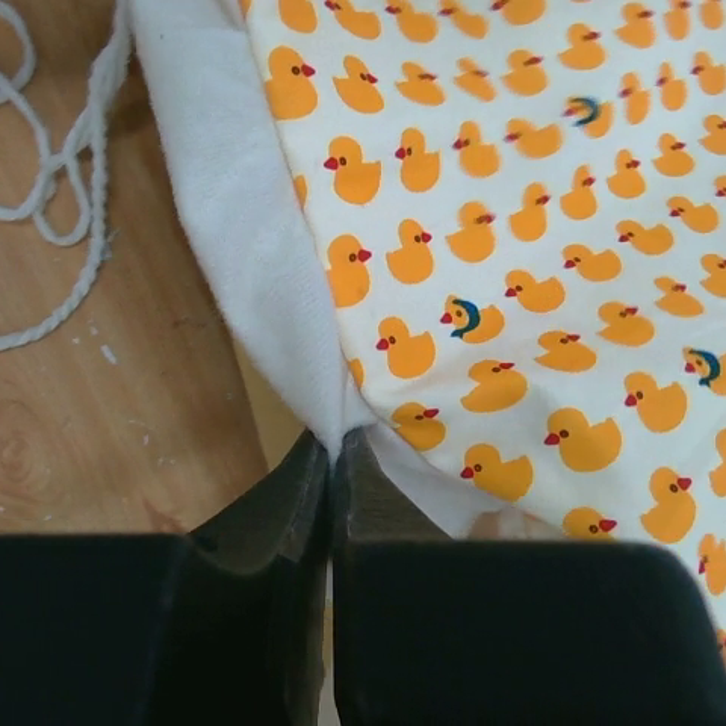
**If we only count the gripper's forward direction, how far is the cream ruffle at x=253, y=289 from the fingertips, in meters? Digits only.**
0.016

**If I wanted my jaws lined up with the cream ruffle at x=253, y=289, how far would I slide sideways, in meters? Digits only. Use signs: + is right.**
-0.018

**From the camera, how far is the duck fabric at x=563, y=273, in meters? Digits only.**
0.165

